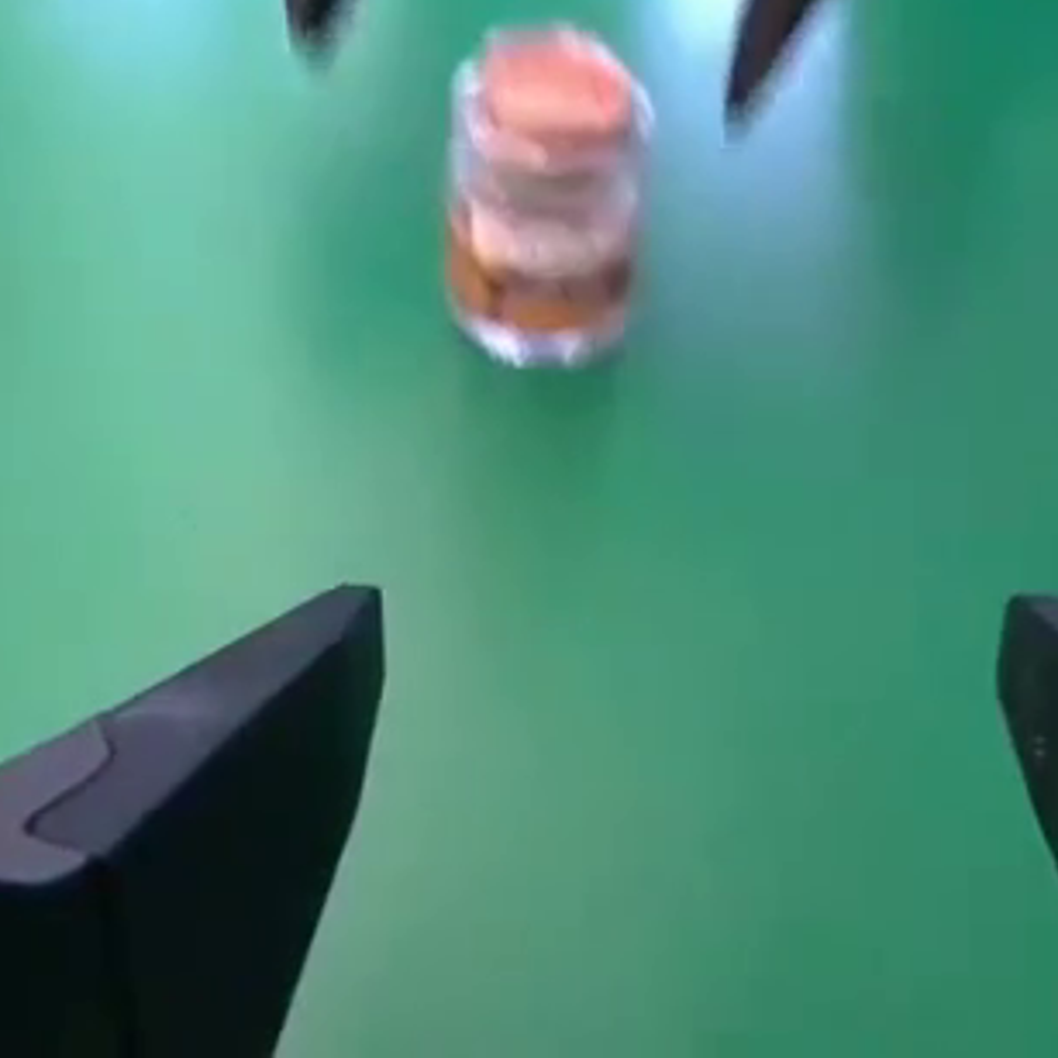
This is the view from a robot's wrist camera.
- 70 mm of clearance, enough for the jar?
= Yes.
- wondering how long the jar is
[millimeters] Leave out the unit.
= 66
